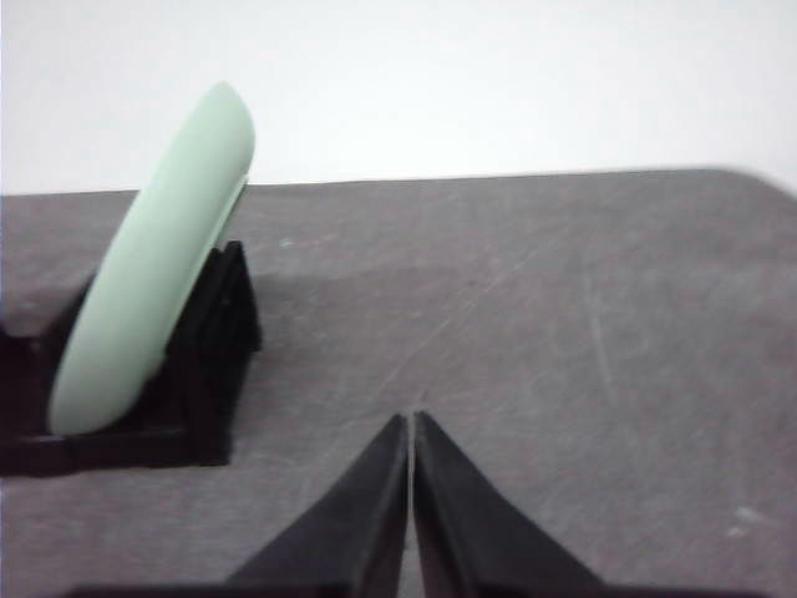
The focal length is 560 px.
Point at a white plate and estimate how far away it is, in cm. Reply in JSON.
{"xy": [176, 218], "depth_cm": 22.6}
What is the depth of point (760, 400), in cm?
32.3
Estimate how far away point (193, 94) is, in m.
0.66
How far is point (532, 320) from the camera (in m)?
0.41
